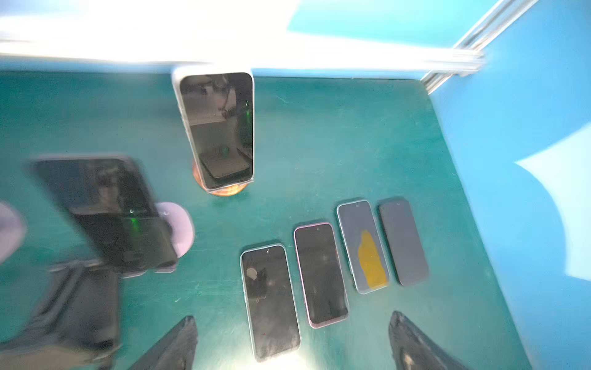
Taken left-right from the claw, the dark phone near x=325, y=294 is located 5.9 cm right.
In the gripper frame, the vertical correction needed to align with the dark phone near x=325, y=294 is 18.9 cm down.
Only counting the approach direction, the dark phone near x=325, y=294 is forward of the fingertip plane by 18.0 cm.
